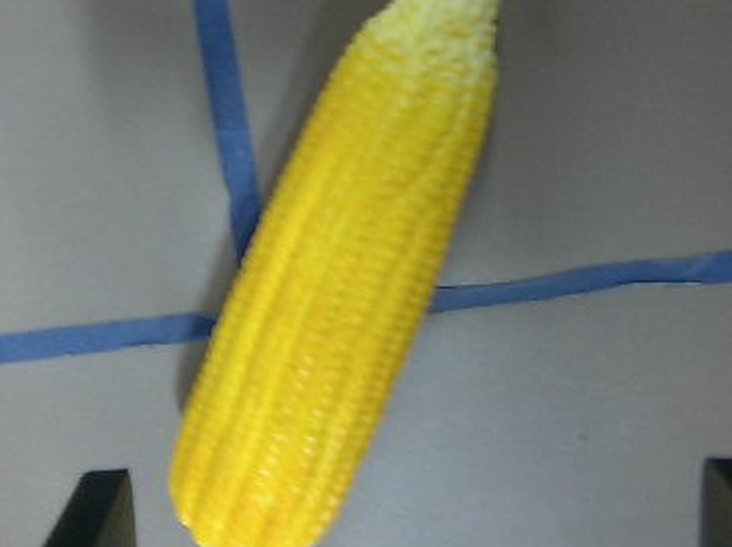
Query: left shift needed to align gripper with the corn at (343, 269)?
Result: yep
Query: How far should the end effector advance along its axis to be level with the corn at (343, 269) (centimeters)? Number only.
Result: 8.0
